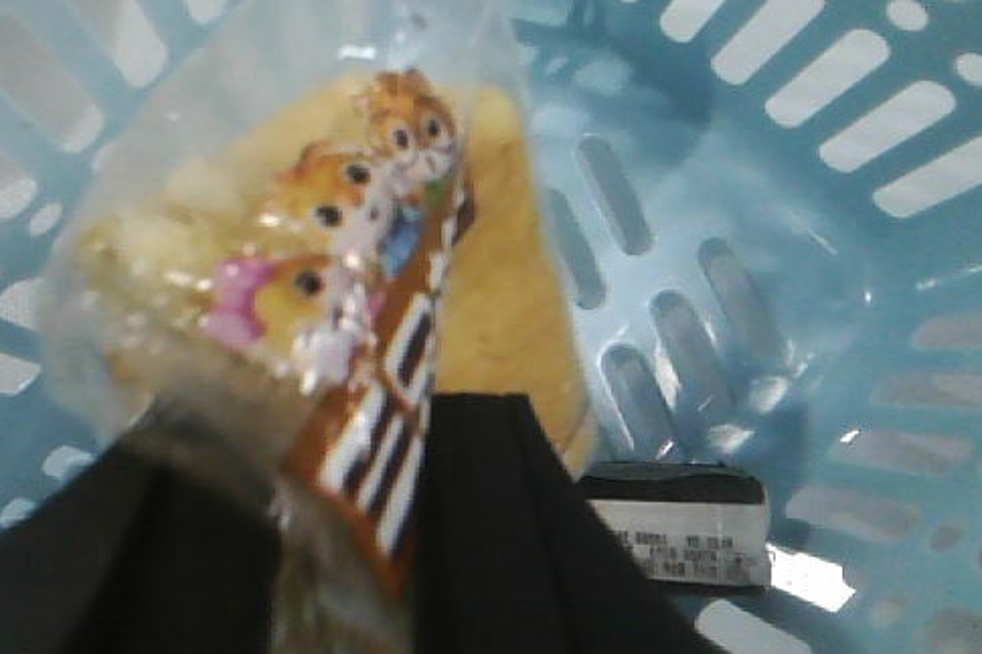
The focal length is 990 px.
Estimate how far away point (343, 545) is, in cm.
9.0
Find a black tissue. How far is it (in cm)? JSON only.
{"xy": [679, 517], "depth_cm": 24.7}
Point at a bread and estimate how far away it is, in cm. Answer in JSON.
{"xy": [314, 225], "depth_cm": 9.5}
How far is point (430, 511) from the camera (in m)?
0.092
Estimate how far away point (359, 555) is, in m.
0.091
